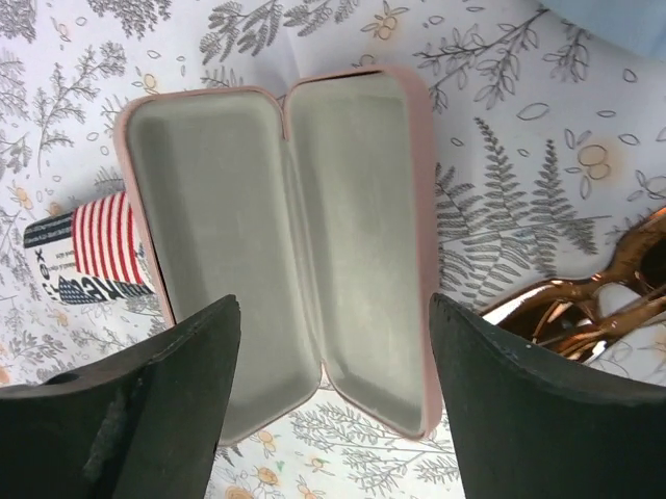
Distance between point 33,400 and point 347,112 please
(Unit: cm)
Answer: It's about 14.6 cm.
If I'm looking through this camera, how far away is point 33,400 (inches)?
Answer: Roughly 2.0 in.
